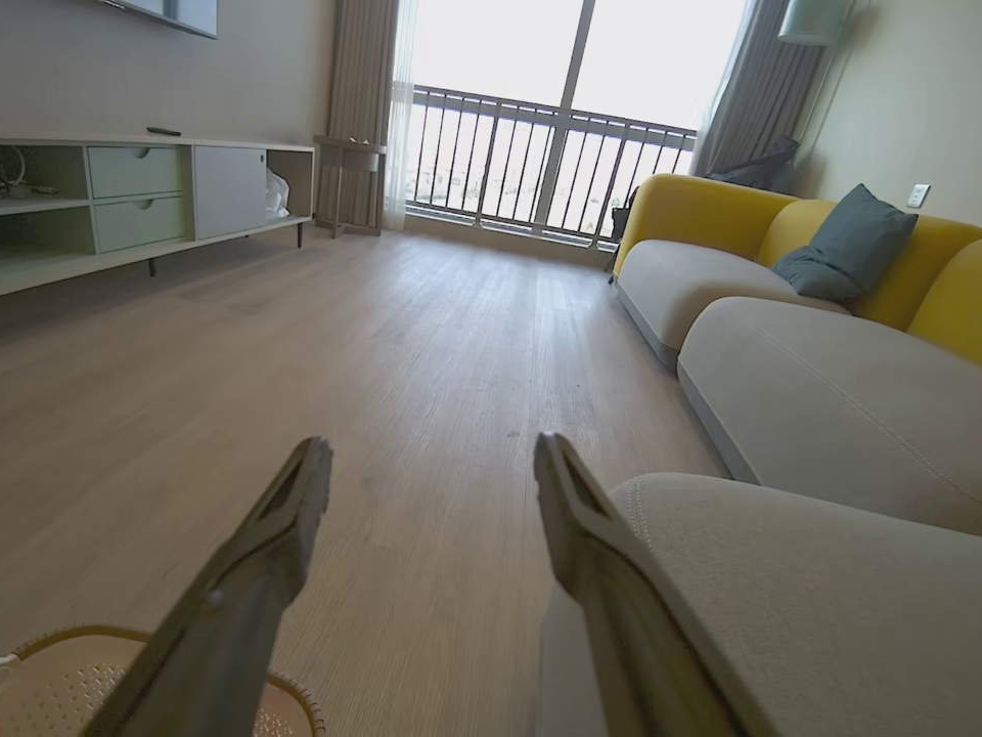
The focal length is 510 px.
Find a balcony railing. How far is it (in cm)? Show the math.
Position in the image: (531, 167)
Endpoints: (535, 233), (556, 106)
Apparent size = √((556 - 535)² + (233 - 106)²) = 129 px
Real size ≈ 83.7 cm
Depth = focal length · real size / apparent size = 510 · 83.7 / 129 = 330.9 cm
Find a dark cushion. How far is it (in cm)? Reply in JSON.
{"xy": [835, 269], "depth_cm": 157.1}
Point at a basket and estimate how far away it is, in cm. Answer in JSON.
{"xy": [35, 692], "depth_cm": 43.8}
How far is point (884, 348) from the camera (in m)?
1.04
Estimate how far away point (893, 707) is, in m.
0.27
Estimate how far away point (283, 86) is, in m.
2.80
